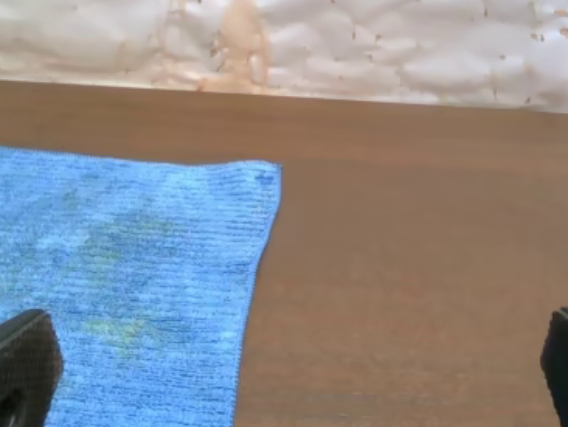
How far ahead of your fingertips is the cloth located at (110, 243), counting only the way the gripper faces in centimetres?
Answer: 22.5
Left or right: which way must the jaws travel to line up with the cloth?
Answer: left
